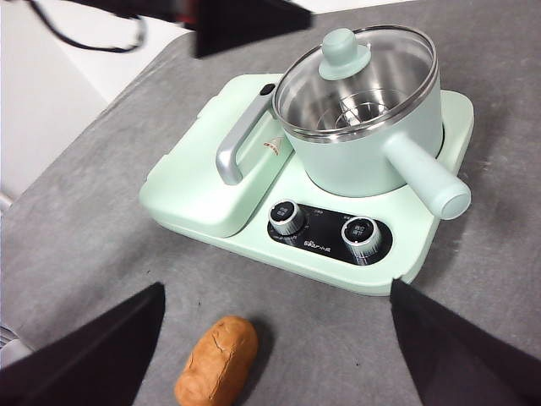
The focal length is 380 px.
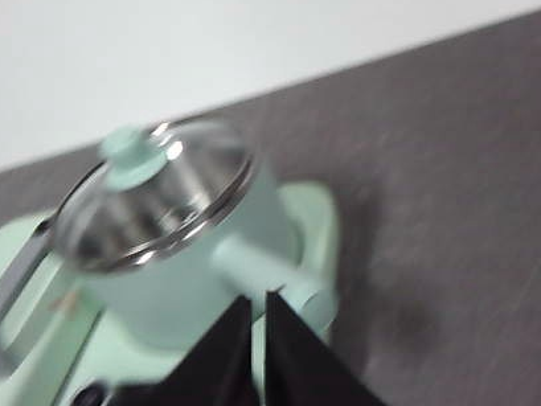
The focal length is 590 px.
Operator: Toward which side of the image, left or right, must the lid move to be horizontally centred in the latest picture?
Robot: right
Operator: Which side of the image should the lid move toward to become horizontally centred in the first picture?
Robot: left
